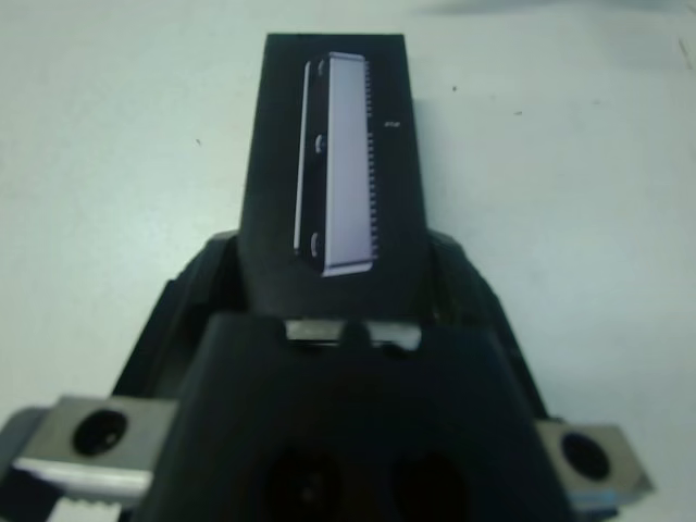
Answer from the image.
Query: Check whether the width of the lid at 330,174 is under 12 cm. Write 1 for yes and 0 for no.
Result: 1
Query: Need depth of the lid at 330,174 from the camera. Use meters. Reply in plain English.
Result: The z-distance from the camera to the lid at 330,174 is 0.10 m.
